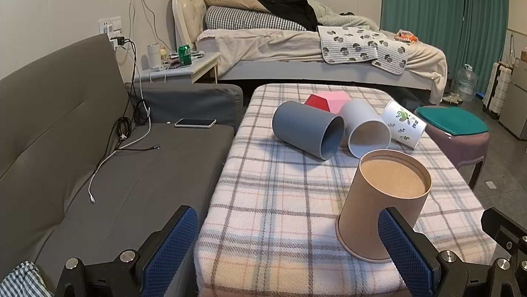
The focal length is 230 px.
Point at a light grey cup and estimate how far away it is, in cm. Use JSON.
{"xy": [314, 130], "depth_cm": 32.1}
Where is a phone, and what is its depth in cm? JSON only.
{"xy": [185, 122], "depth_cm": 86.9}
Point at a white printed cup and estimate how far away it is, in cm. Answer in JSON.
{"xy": [407, 129], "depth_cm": 36.1}
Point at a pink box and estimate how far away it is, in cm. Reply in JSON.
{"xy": [331, 102], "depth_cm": 41.2}
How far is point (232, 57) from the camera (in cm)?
147.5
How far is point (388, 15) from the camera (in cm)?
255.8
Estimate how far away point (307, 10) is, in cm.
160.2
